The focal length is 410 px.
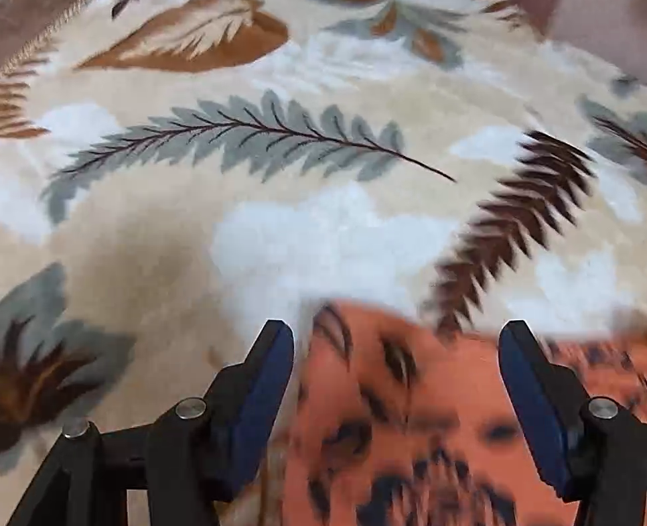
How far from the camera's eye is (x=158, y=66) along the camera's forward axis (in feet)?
0.878

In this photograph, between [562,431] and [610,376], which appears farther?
[610,376]

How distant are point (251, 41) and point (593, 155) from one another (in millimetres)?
296

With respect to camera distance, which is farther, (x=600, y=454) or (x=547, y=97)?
(x=547, y=97)

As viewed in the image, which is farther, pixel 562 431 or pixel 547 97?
pixel 547 97

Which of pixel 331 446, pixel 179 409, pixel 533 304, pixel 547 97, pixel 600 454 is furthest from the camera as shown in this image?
pixel 547 97

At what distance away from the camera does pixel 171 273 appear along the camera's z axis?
0.193 meters

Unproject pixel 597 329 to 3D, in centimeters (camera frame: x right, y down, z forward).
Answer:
(15.4, 4.2, 19.4)

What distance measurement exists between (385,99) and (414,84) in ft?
0.114

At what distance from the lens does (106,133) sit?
9.16 inches

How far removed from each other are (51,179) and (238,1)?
0.224 meters

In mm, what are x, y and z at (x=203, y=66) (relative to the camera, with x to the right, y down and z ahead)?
(-94, -141, 271)

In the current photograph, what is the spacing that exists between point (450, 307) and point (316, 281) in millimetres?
69

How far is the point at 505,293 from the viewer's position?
0.682 feet

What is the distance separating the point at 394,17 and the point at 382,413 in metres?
0.338

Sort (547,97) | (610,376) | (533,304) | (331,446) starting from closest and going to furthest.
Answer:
1. (331,446)
2. (610,376)
3. (533,304)
4. (547,97)

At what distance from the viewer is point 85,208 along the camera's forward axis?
0.671 ft

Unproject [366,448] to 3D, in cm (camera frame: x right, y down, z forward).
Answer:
(1.4, 7.0, 14.3)

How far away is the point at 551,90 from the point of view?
0.315 m

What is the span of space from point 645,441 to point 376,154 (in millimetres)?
221

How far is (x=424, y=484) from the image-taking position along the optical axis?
0.138 m

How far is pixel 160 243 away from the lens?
0.655ft

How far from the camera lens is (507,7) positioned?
368 millimetres
